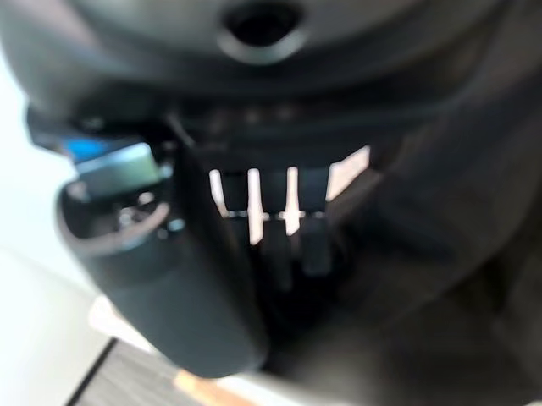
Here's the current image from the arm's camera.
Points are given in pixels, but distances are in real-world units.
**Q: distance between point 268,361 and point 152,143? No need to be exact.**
4 inches

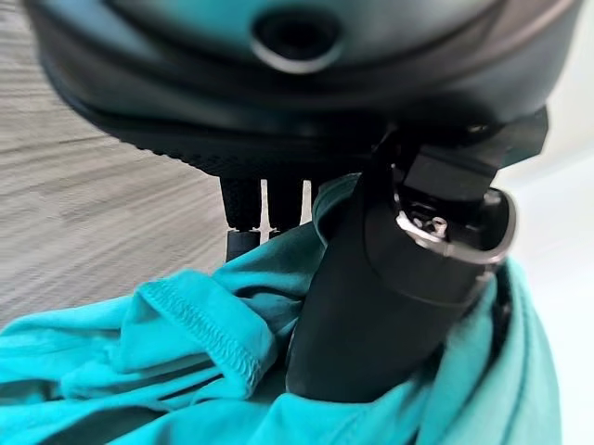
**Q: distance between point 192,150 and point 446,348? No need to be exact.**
3 inches

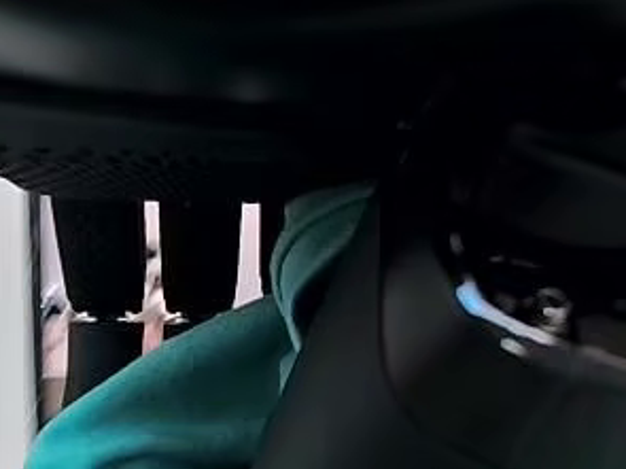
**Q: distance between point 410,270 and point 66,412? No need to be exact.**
2 inches

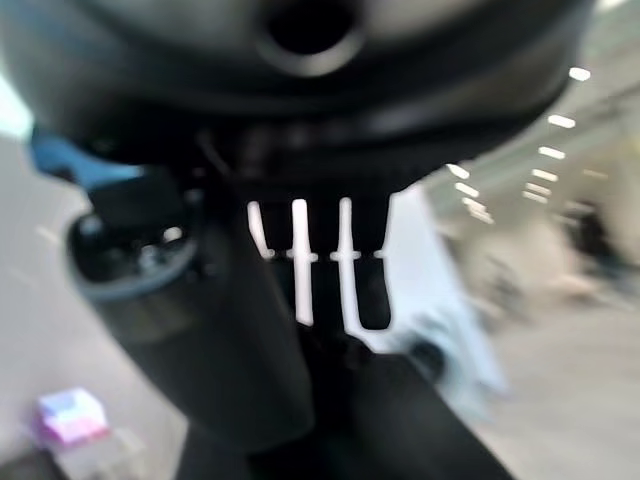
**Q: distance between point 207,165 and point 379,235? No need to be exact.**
3 inches

